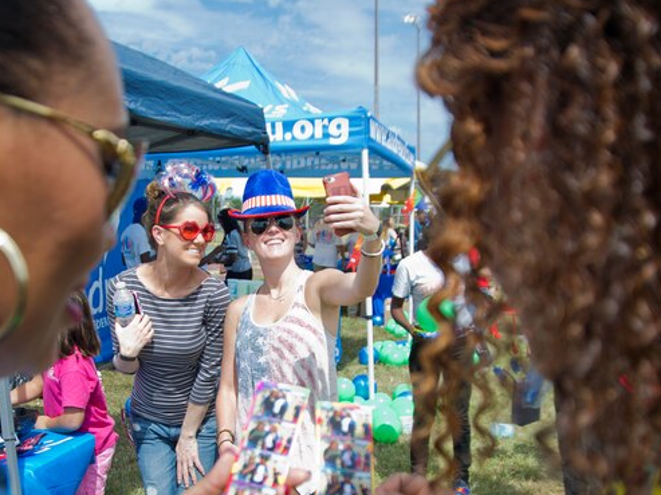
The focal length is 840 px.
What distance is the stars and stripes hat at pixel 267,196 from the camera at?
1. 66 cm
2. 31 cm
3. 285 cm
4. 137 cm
3

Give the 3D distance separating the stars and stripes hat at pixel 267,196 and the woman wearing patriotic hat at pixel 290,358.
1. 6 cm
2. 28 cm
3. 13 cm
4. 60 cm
4

